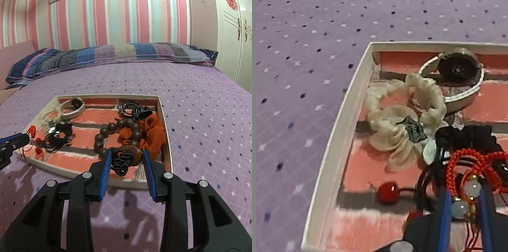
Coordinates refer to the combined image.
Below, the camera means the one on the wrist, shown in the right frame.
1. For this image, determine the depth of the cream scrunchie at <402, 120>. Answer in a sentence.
The depth is 9.4 inches.
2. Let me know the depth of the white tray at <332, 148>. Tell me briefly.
Somewhere near 8.5 inches.
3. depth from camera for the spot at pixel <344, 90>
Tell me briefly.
Roughly 12.7 inches.
